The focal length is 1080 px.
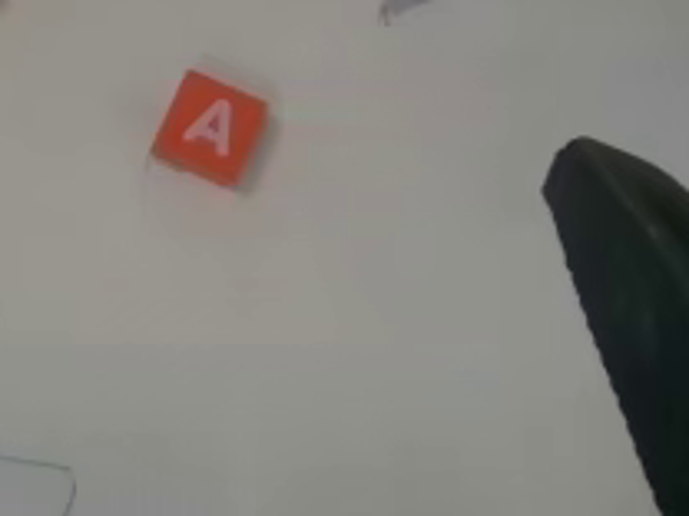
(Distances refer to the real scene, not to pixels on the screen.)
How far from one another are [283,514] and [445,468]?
0.184ft

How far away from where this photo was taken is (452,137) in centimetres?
39.2

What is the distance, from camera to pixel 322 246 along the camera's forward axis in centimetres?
37.8

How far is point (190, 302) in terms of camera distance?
365 mm

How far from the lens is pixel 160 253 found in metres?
0.364

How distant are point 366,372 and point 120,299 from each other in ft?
0.281

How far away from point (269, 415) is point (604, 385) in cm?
11.3

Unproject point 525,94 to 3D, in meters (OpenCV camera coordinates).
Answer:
(0.060, -0.058, 0.400)

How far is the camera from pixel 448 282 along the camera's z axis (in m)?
0.386

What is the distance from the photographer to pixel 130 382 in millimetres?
357

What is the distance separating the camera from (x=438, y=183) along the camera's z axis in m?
0.390

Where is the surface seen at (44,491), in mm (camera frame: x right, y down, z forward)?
(-98, 78, 347)

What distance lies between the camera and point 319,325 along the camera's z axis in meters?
0.374

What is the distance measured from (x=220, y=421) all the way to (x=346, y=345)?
50 mm

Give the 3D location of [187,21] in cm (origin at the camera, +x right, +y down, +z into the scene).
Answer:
(-5.5, -8.3, 37.5)

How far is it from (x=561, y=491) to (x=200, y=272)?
13.9cm

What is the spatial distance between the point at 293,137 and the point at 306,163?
0.41 inches

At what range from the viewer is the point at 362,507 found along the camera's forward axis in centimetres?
37.1
